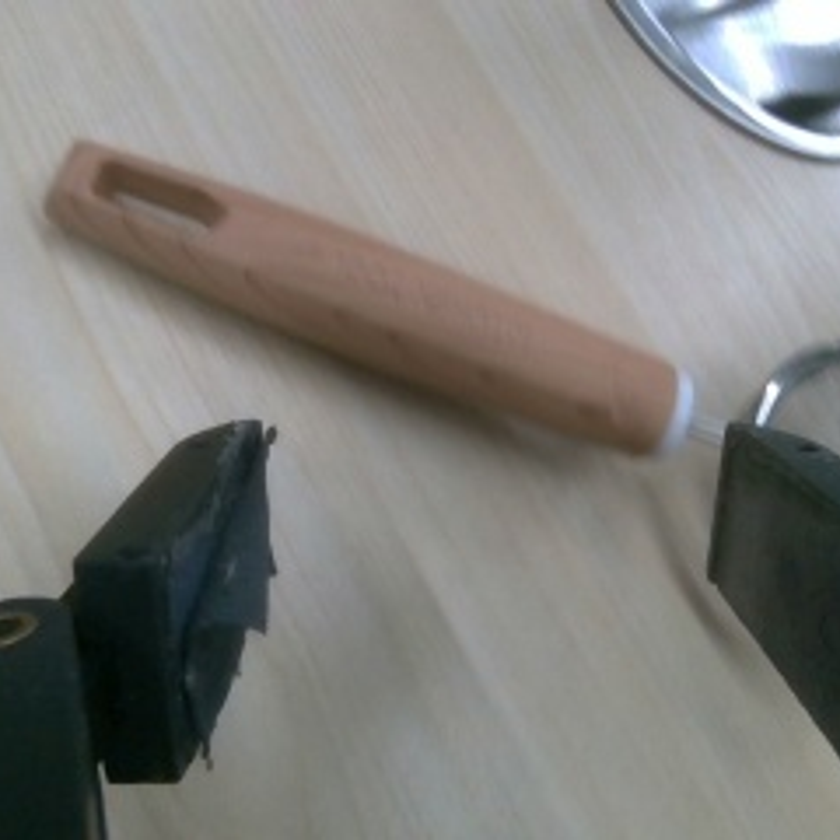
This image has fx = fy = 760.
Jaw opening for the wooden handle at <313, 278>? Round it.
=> ~1 in
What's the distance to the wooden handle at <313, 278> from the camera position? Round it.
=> ~6 in
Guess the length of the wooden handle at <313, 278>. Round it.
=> ~5 in
